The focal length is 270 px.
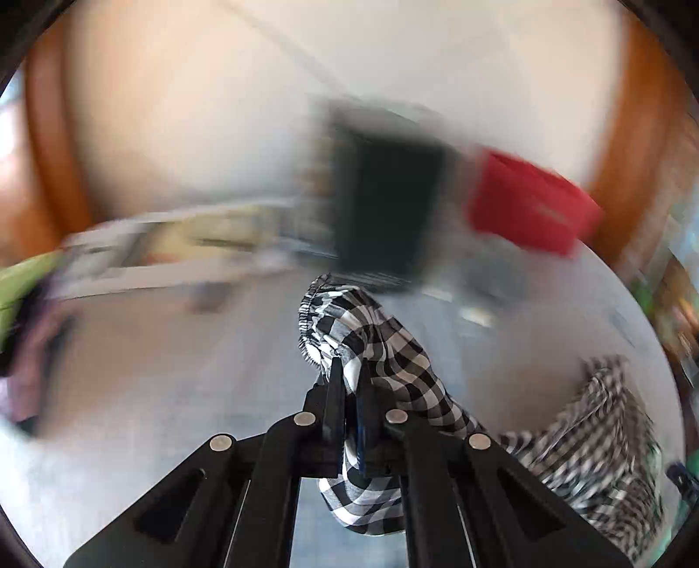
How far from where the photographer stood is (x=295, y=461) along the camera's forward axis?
0.06 metres

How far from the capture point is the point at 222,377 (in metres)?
0.26

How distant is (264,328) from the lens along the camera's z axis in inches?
12.26

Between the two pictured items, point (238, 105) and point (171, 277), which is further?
point (238, 105)

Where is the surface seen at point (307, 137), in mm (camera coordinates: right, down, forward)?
(-89, -354, 518)

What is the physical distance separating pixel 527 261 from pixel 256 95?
658 mm

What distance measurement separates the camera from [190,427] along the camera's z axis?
0.22 m

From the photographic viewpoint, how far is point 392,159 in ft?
0.70

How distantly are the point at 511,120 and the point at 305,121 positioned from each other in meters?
0.52

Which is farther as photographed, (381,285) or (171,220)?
(171,220)

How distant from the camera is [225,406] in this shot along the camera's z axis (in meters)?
0.24

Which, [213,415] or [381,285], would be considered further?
[381,285]

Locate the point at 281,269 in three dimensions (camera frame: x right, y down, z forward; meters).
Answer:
(-0.094, -0.039, 0.369)

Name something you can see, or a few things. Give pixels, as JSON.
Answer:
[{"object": "checked garment", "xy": [385, 350]}]

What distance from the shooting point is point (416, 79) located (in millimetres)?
429

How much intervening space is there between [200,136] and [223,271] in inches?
14.94

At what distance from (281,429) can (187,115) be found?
26.02 inches

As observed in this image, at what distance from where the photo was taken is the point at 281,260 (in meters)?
0.38
